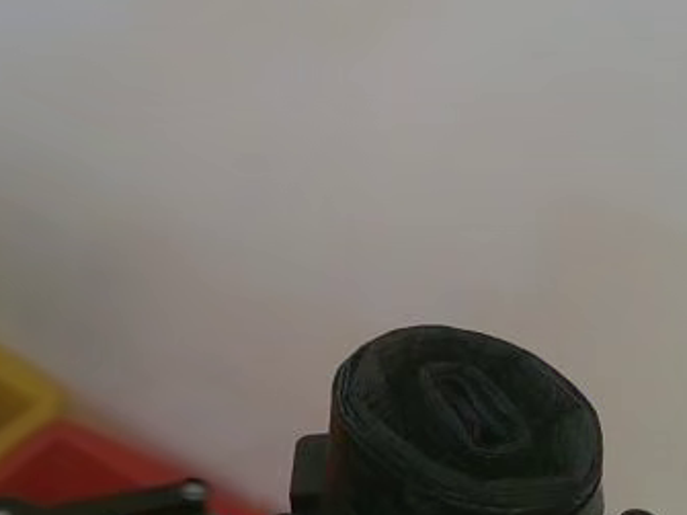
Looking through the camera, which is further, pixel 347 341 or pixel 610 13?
pixel 347 341

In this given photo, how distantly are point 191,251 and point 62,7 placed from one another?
10.0 centimetres

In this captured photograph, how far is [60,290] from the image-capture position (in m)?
0.38

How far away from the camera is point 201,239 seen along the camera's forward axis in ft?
1.06

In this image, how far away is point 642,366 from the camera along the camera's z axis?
258 millimetres

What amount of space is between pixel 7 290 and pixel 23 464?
0.09 m

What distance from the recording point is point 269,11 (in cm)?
26.9

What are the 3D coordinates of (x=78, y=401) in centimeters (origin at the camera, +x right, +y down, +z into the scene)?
(-13.1, 7.2, 40.4)

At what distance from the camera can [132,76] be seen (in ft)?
1.00

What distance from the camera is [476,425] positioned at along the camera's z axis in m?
0.11

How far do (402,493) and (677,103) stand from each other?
0.541 ft

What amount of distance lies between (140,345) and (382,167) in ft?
0.52

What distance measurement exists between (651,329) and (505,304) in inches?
1.91

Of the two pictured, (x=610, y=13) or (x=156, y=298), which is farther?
(x=156, y=298)

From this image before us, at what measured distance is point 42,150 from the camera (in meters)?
0.34

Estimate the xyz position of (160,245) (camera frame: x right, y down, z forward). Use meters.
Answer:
(-0.074, -0.005, 0.335)

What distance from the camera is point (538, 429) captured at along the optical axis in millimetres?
114

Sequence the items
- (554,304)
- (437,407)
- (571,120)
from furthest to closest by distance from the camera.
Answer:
(554,304) → (571,120) → (437,407)

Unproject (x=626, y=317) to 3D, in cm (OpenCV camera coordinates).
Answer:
(9.1, 1.9, 25.4)

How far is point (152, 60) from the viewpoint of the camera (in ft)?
0.98

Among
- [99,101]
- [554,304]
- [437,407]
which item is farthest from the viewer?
[99,101]

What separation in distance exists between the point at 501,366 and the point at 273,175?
0.603ft

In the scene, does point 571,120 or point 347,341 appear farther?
point 347,341
